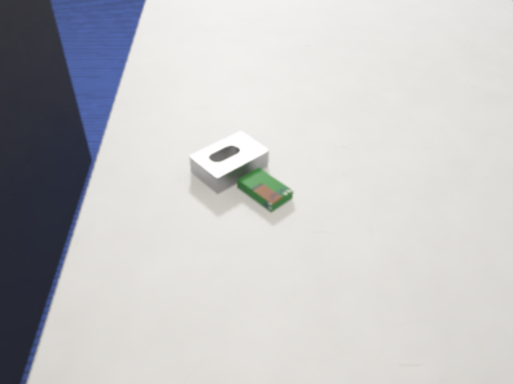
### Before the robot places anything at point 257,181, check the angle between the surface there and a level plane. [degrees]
0

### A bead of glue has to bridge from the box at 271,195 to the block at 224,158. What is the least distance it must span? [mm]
5

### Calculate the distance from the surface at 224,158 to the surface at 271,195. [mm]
87

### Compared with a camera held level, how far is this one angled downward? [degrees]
42

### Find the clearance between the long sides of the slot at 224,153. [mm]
21

